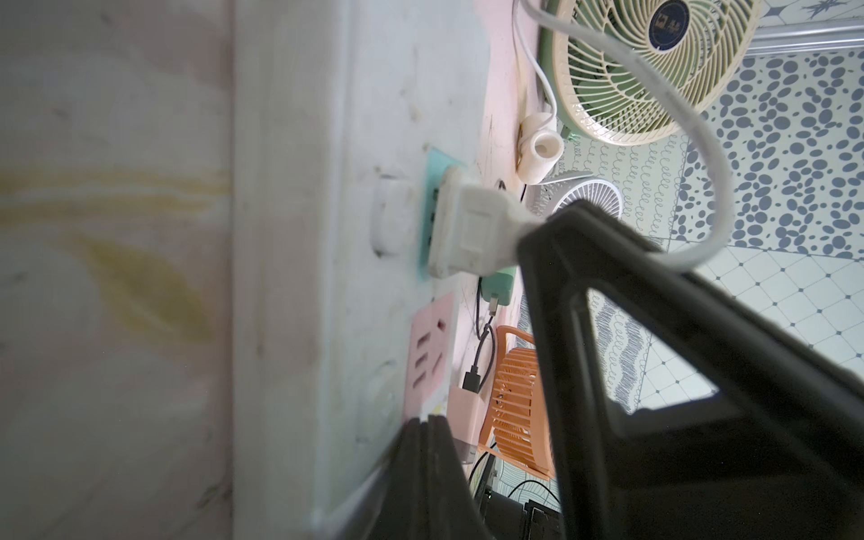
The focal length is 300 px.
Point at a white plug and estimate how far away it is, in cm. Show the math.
Position in the image: (484, 220)
Endpoints: (452, 274), (497, 190)
Span in pixels = sqrt((497 - 452)^2 + (274 - 190)^2) = 95 px
Physical span ≈ 2.4 cm
Distance = focal length * physical span / span in pixels = 300 * 2.4 / 95 = 7.6 cm
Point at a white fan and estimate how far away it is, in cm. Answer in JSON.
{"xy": [691, 36], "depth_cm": 34.3}
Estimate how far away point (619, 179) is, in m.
0.66
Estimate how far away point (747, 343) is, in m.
0.05
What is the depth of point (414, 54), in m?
0.06
